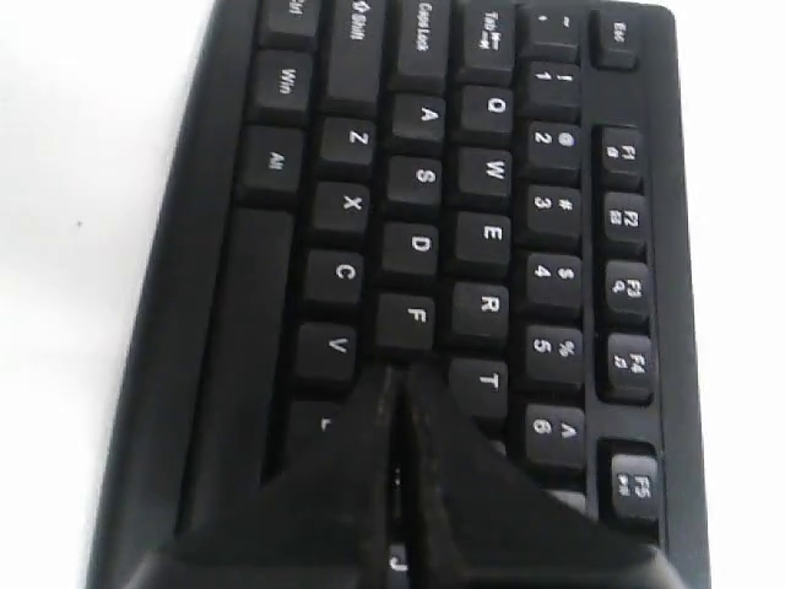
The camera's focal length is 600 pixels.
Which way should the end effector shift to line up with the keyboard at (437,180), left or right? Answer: Confirmed: right.
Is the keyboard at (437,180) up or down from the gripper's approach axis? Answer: The gripper should go up.
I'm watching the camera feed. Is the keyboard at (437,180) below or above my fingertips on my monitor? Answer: In the image, the keyboard at (437,180) is above the fingertips.
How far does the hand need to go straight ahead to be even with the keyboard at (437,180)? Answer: Approx. 0.061 m.
